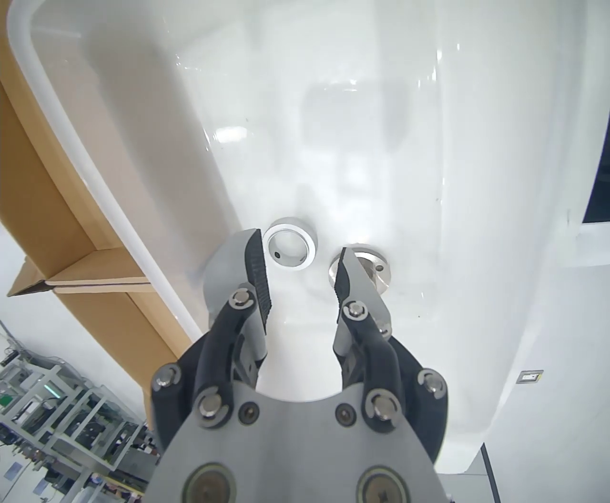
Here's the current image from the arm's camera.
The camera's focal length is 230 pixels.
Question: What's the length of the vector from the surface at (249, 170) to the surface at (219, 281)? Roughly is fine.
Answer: 121 millimeters

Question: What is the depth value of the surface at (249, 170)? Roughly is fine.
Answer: 187 millimeters

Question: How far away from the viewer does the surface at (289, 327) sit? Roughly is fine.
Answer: 274 millimeters

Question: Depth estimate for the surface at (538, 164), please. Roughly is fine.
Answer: 138 millimeters

